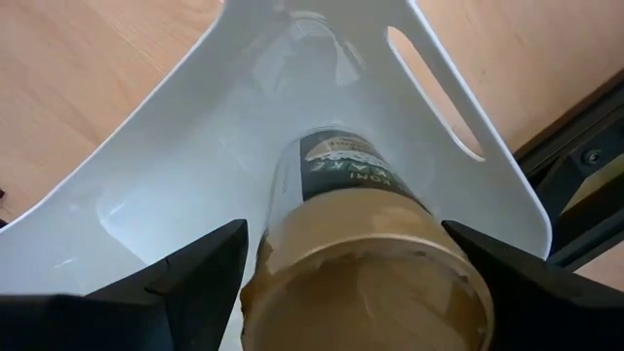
Relative to the camera, point [19, 18] sits at a depth of 16 cm.
Between point [502, 186] and point [19, 18], the distance is 27 cm.
Straight-line distance, point [80, 108] to point [211, 57]: 8 cm.
